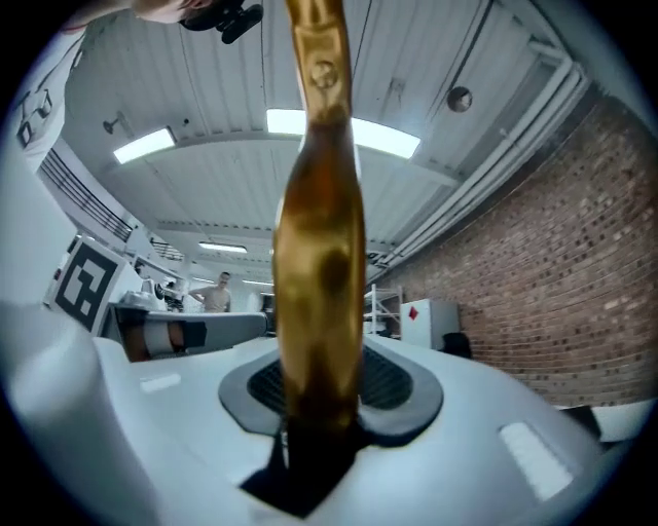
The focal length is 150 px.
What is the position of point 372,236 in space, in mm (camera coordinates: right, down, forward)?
(798, -437, 2960)

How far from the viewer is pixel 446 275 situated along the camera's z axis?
6.121 ft

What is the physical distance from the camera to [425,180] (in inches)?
63.93

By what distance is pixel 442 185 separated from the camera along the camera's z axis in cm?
163.7

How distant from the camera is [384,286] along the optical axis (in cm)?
379.1

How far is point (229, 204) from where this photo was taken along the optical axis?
2.150m

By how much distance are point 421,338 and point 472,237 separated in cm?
134.3

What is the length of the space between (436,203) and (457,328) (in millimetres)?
1712

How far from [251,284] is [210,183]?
321.3cm

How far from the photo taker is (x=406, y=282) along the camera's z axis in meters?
2.845

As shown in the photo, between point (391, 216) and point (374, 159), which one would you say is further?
point (391, 216)

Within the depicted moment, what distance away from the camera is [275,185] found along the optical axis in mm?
1854

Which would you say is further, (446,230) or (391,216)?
(391,216)

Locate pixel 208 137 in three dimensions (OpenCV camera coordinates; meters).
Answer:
(-1.278, -1.263, 1.090)

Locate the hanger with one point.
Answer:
(321, 257)

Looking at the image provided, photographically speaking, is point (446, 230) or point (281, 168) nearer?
point (281, 168)

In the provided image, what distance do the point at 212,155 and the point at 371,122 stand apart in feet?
5.718

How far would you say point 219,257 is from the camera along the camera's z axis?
3812 mm
